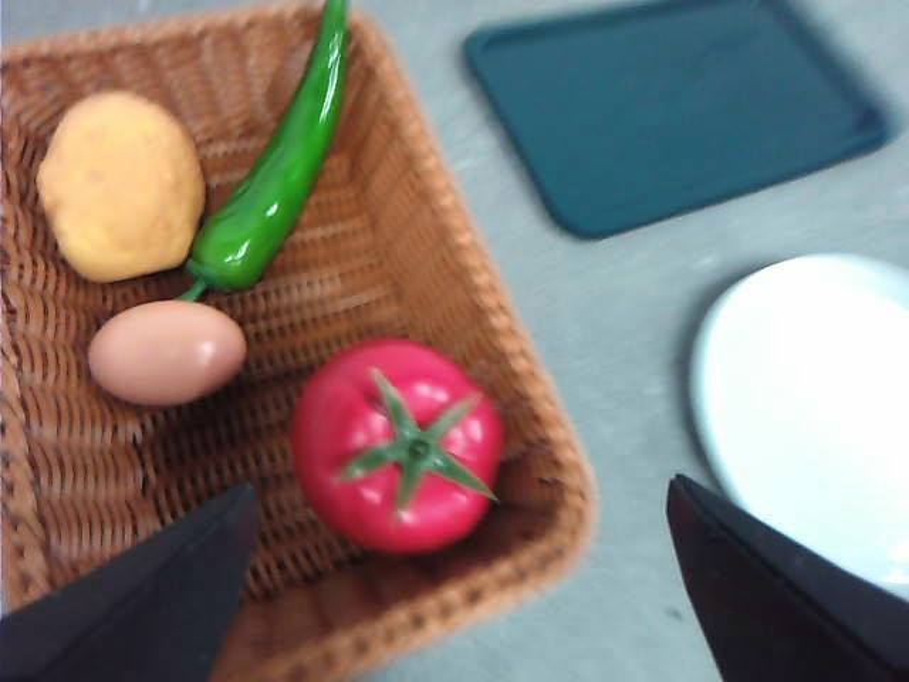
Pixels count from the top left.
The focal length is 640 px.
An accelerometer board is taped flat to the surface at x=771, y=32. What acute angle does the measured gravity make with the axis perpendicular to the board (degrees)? Around 1°
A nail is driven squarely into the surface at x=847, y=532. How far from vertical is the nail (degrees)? Around 2°
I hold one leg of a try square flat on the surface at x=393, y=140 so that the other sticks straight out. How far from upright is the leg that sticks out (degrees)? Around 70°
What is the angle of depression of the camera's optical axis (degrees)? Around 65°
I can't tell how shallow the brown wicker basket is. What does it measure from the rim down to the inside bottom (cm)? Around 5.5 centimeters
